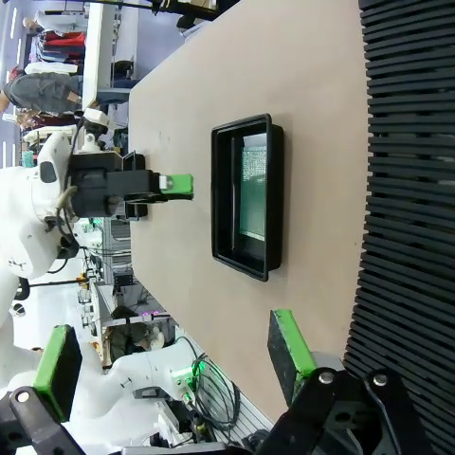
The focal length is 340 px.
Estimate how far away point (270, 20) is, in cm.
36.6
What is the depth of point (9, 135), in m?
6.168
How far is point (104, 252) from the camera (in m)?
2.503
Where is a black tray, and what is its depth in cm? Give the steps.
Pixel: (248, 144)
Edges: (247, 118), (247, 274)
Size in pixels = 274 - 118 = 156 px
Real size: about 19.2 cm
Distance = focal length * real size / size in pixels = 340 * 19.2 / 156 = 41.8 cm
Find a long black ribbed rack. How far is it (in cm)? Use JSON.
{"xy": [421, 324], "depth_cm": 20.9}
